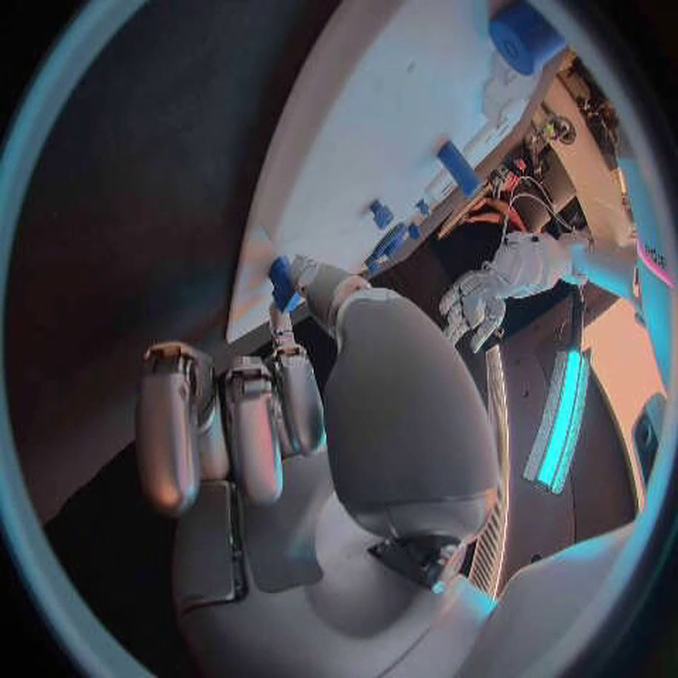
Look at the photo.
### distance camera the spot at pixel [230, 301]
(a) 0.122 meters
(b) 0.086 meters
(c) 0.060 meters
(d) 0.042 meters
(a)

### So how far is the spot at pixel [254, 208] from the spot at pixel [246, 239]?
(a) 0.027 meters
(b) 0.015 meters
(b)

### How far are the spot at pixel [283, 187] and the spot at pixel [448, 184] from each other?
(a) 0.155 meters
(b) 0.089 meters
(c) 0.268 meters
(c)

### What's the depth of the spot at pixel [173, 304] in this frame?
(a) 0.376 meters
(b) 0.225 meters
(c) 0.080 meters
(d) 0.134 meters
(c)

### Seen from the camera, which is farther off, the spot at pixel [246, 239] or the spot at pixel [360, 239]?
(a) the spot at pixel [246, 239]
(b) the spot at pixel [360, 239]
(b)

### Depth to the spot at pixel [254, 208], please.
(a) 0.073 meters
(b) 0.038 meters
(a)

